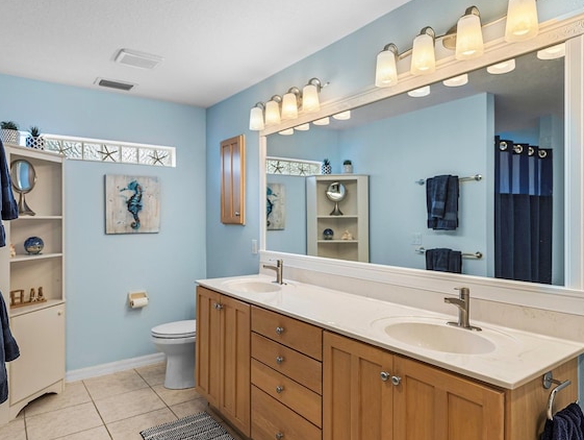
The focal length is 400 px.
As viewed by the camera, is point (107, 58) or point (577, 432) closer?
point (577, 432)

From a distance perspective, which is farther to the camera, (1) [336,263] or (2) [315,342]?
(1) [336,263]

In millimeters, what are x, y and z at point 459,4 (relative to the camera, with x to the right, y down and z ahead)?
(756, -969, 1841)

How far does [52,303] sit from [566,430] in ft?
10.3

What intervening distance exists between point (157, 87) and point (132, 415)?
2.54m

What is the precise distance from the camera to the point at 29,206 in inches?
120

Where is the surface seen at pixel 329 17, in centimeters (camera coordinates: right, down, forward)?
(21, -111, 224)

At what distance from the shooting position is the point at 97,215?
3.48m

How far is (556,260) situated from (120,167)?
3.32 metres

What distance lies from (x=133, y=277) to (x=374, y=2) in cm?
293

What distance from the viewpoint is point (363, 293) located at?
7.53 ft

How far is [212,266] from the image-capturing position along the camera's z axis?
3.93 metres

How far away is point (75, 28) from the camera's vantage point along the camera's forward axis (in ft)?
7.79

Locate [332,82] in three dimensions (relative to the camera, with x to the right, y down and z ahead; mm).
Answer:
(254, -857, 2546)

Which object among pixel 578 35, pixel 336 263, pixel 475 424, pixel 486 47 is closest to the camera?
pixel 475 424

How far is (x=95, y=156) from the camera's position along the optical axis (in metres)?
3.48

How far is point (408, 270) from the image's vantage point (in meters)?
2.04

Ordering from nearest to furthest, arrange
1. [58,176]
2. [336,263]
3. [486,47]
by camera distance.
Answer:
1. [486,47]
2. [336,263]
3. [58,176]

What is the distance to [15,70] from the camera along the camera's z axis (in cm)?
299

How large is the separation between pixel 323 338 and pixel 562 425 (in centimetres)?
87

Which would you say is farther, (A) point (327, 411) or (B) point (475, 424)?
(A) point (327, 411)

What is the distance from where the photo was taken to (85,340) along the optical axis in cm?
341

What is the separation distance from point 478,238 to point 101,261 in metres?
3.02
